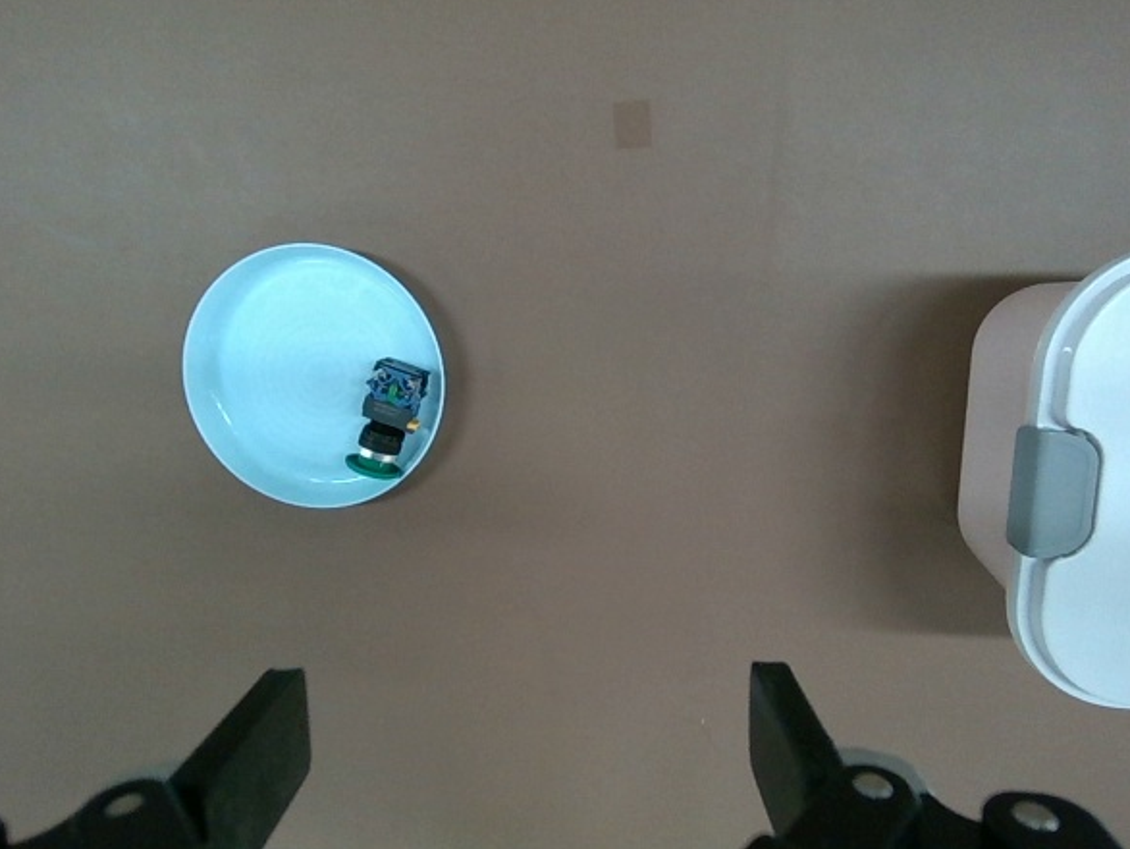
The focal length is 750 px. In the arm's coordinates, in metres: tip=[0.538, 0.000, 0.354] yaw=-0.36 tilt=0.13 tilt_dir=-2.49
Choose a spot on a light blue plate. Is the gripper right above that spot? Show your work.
Light blue plate: at (290, 330)
Where the gripper would land: (601, 384)
Error right in the image ≈ -0.217 m
Error up in the image ≈ 0.041 m
Image right, in the arm's axes = (cos(yaw), sin(yaw)) = (cos(-0.36), sin(-0.36)) = (0.936, -0.352)
Image up, in the arm's axes = (-sin(yaw), cos(yaw)) = (0.352, 0.936)
Move = error right × image right + error up × image up = -0.217 × (0.936, -0.352) + 0.041 × (0.352, 0.936) = (-0.189, 0.115) m
New position = tip + move = (0.538, 0.000) + (-0.189, 0.115) = (0.349, 0.115) m
Distance to move = √((-0.189)² + 0.115²) = 0.221 m
Lined up (within 0.02 m)? 0.221 ≥ 0.02, so no
